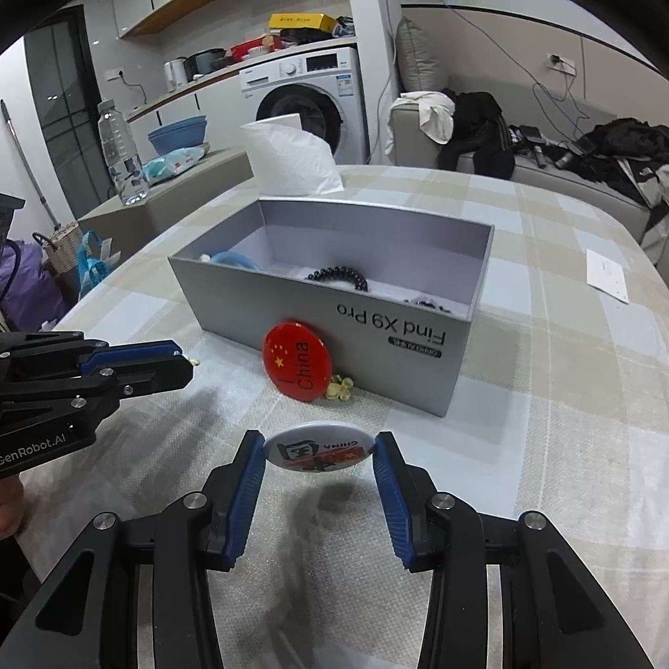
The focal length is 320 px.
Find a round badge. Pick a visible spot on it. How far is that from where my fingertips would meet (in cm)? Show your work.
Where the fingertips would meet: at (323, 444), depth ≈ 12.9 cm
Round badge: at (295, 356), depth ≈ 15.8 cm
Ahead = object depth - fingertip depth = 15.8 - 12.9 = 2.9 cm
Right of the fingertips ≈ -1.4 cm
Down from the fingertips ≈ -3.7 cm
Distance = √(ahead² + right² + down²) = √(2.9² + (-1.4)² + (-3.7)²) = 4.9 cm
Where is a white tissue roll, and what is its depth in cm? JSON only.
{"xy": [292, 163], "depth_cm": 38.6}
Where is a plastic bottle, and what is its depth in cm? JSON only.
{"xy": [121, 156], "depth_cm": 38.6}
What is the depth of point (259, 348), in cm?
20.0
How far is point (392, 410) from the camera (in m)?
0.16
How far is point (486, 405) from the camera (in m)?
0.15
